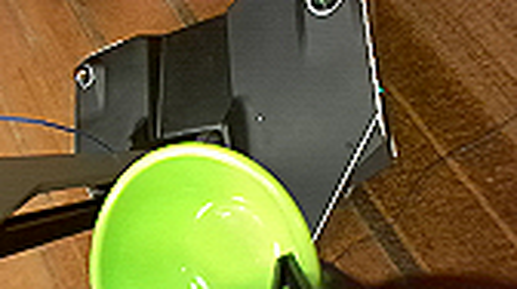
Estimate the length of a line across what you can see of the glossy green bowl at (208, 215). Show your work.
True span ≈ 10.3 cm
Endpoints: (100, 215), (303, 215)
Span in the image = 303 - 100 = 203 px
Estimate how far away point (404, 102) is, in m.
0.653
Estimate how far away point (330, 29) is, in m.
0.437
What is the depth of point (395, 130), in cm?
66.4
